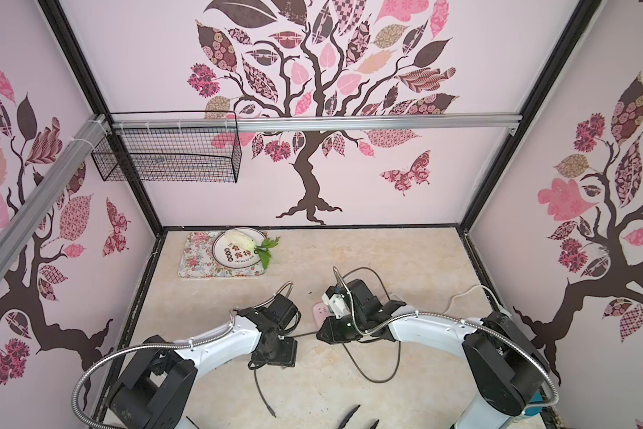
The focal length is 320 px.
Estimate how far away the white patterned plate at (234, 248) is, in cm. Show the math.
Real span ≈ 16.6 cm
Endpoints: (211, 248), (256, 248)
Span in the image = 256 − 211 = 45 px
Distance = focal length × real span / span in the image = 320 × 16.6 / 45 = 118.0 cm
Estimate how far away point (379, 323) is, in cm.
64.8
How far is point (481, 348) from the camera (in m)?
0.475
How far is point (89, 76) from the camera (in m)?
0.825
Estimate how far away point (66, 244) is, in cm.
79.0
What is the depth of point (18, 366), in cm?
65.0
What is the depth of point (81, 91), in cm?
83.8
